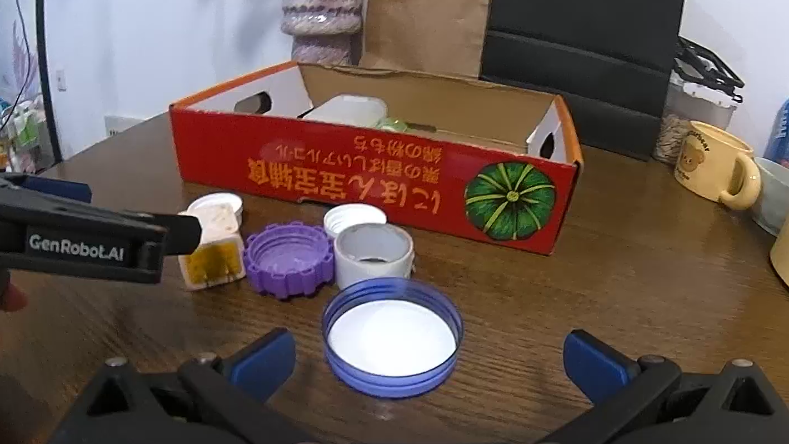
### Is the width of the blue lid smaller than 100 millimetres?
Yes

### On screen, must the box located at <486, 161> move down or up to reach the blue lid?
Down

